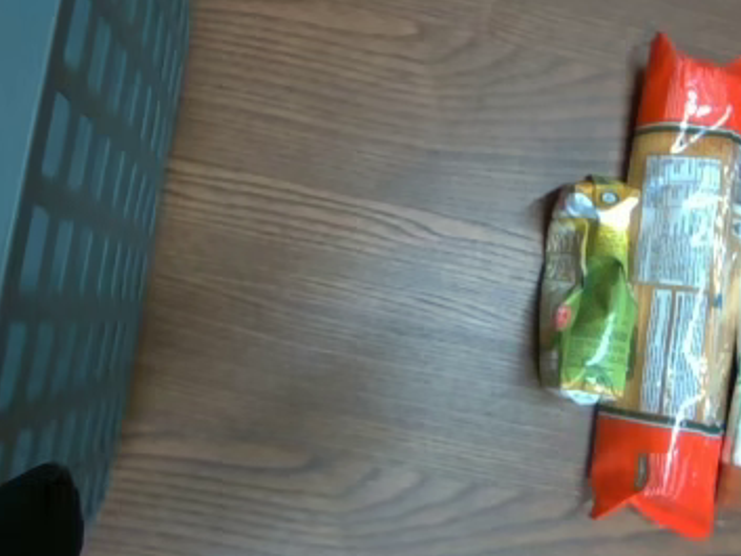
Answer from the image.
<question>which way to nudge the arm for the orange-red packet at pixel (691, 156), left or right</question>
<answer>Right.</answer>
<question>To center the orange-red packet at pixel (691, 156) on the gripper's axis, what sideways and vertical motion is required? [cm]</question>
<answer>16.3 cm right, 5.4 cm down.</answer>
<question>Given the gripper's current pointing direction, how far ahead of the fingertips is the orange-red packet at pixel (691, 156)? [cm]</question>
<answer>33.5 cm.</answer>
